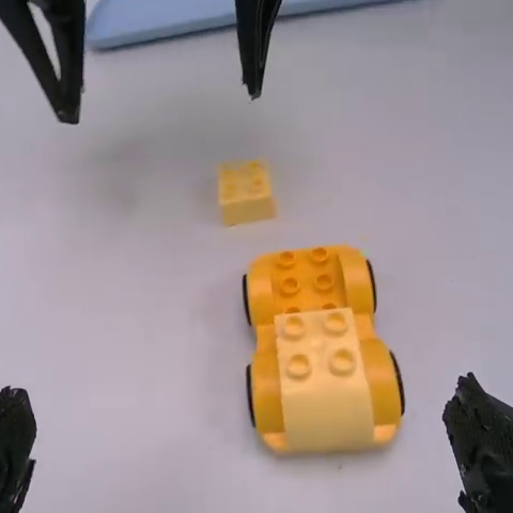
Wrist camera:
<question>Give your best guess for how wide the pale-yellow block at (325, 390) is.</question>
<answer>approx. 3.1 cm</answer>
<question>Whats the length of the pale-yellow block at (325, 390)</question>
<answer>approx. 5.3 cm</answer>
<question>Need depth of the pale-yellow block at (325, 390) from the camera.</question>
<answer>approx. 15.1 cm</answer>
